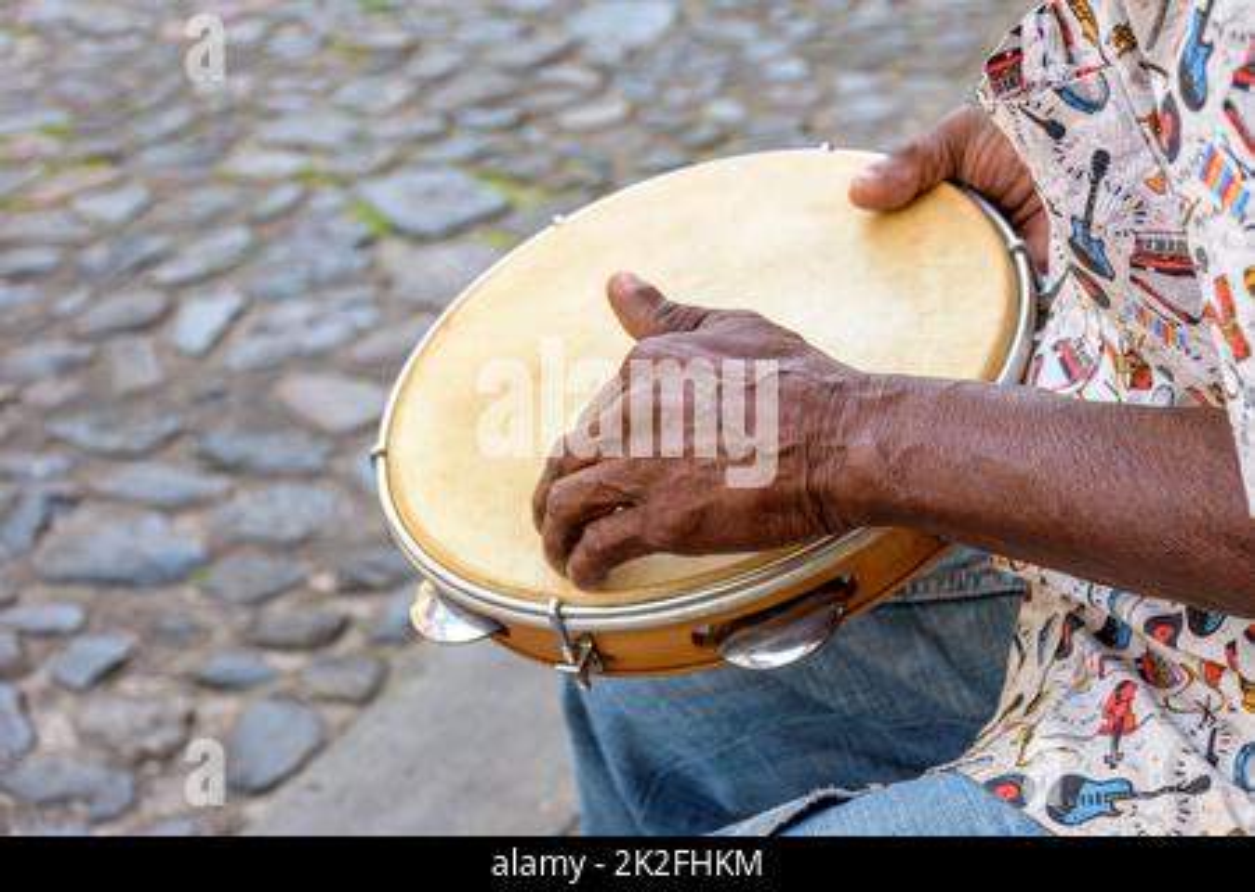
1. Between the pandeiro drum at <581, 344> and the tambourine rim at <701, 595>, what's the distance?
16.3cm
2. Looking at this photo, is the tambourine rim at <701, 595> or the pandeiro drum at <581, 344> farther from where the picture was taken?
the pandeiro drum
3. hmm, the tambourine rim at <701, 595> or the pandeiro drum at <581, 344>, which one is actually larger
the pandeiro drum
